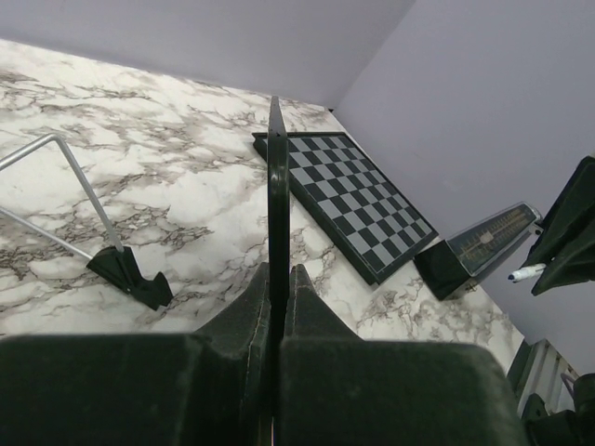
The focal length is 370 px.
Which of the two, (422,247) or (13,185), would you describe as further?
(422,247)

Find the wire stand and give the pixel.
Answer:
(120, 267)

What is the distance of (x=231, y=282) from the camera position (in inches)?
15.78

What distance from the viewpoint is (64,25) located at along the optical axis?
18.96 inches

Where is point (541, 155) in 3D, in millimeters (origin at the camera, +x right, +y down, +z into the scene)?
(480, -143, 717)

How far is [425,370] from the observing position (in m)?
0.031

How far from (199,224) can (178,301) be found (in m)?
0.110

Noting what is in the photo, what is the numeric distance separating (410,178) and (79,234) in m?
0.743

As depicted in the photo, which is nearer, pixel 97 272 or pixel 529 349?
pixel 97 272

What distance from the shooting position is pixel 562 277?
326 mm

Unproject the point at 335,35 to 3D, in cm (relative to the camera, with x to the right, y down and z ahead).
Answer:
(7.6, -41.3, 78.0)

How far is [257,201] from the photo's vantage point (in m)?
0.524

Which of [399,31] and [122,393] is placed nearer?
[122,393]

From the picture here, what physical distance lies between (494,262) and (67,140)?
0.632m

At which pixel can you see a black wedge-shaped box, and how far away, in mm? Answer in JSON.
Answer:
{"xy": [474, 249], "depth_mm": 607}

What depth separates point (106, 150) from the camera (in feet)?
1.384

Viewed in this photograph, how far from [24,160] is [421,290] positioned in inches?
22.63

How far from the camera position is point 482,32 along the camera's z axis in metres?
0.753

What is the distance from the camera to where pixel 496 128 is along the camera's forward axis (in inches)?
29.92

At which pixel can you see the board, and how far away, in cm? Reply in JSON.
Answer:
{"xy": [348, 193], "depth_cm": 65.1}
